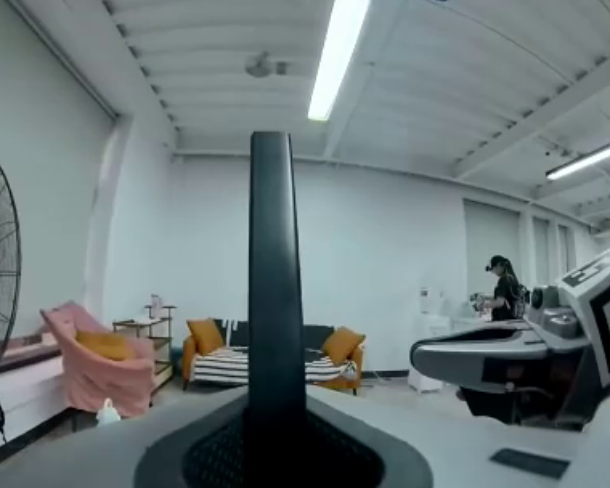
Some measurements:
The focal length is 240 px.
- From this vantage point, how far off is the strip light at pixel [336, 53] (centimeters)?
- From the lens, the strip light at pixel [336, 53] is about 138.5 centimeters away.
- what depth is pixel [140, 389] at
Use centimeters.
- The distance between the lens and pixel [140, 389] is 107.6 centimeters.
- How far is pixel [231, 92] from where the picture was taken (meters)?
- The camera is separated from pixel [231, 92] by 2.195 meters.
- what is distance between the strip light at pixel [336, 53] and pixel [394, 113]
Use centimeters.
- Going straight from the strip light at pixel [336, 53] to pixel [394, 113] covers 130.2 centimeters.
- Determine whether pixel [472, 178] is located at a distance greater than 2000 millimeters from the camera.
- yes
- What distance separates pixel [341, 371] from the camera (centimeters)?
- The camera sees pixel [341, 371] at a depth of 207.9 centimeters.
